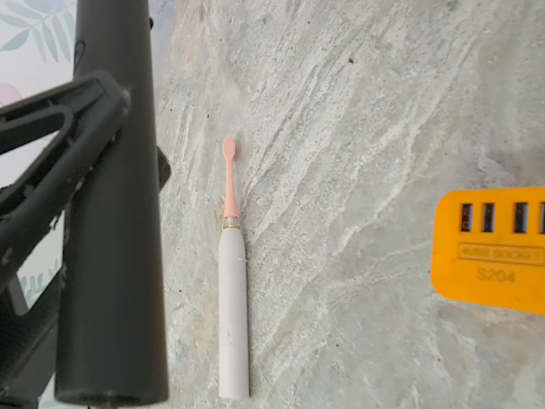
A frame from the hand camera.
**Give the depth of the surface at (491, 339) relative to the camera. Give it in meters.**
approx. 0.27 m

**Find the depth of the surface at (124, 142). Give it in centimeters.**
approx. 11 cm

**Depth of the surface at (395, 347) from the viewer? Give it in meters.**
approx. 0.31 m

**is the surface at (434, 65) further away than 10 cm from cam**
yes

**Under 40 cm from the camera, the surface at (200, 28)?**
no

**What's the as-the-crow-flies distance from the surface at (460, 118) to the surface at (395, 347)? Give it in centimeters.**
approx. 13 cm

